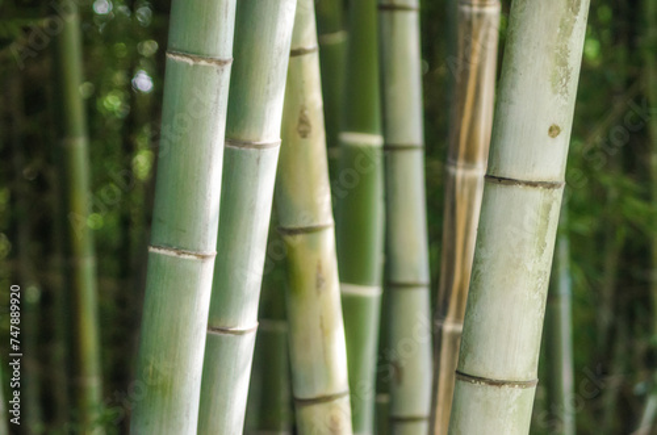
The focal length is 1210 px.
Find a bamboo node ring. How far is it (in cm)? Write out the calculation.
Pixel: (496, 381)
Endpoints: (456, 377), (536, 384)
Apparent span = sqrt((536 - 456)^2 + (384 - 377)^2) = 80 px
Actual span ≈ 10.5 cm
Depth = focal length * actual span / apparent span = 1210 * 10.5 / 80 = 158.8 cm
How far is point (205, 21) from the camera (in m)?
1.484
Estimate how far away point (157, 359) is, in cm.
154.1
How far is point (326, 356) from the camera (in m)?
1.844
